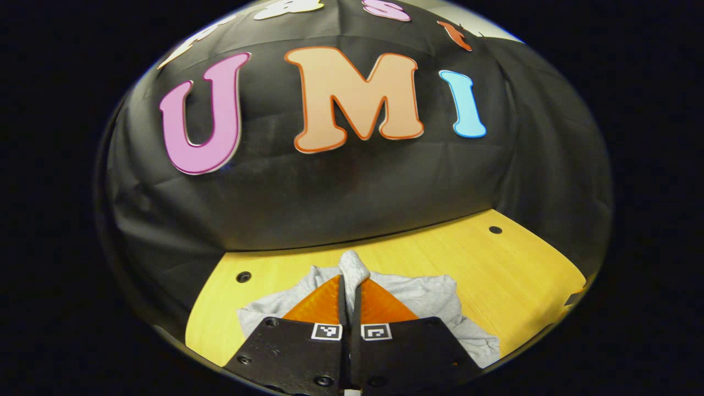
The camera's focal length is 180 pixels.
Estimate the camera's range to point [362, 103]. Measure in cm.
around 35.3 cm

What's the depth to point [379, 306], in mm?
around 89 mm

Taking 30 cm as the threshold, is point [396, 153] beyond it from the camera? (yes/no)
yes

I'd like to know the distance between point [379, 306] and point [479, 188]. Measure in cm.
around 65.3 cm

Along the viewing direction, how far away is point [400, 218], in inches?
around 20.4 in

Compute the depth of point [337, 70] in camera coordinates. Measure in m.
around 0.298 m

